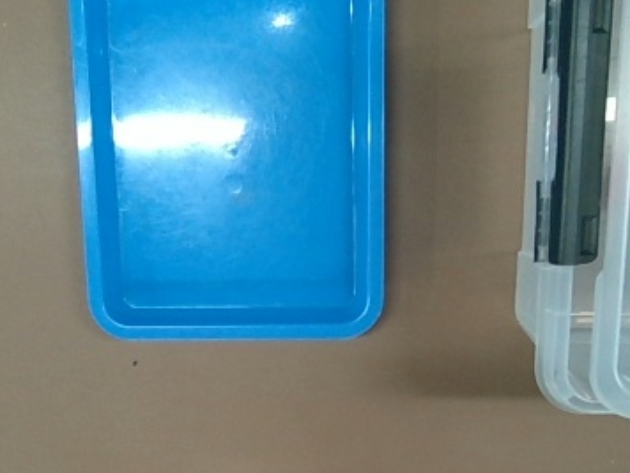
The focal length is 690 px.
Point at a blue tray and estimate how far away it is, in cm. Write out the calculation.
Location: (229, 61)
Opposite edges: (78, 139), (383, 139)
Apparent size = 383 - 78 = 305 px
Real size ≈ 26.3 cm
Distance = focal length · real size / apparent size = 690 · 26.3 / 305 = 59.5 cm
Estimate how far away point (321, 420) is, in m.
0.655
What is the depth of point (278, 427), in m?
0.658
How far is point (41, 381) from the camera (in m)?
0.661
